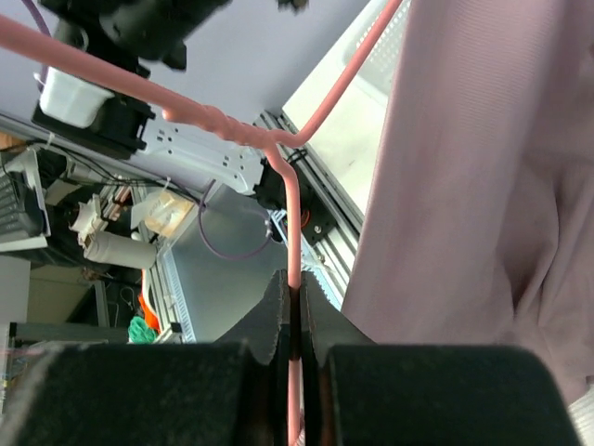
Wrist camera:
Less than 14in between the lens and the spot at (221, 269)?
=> nope
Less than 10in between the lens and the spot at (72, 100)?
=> nope
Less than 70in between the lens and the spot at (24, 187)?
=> yep
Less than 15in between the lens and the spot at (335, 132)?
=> nope
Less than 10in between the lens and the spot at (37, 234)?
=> nope
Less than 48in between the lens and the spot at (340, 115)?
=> yep
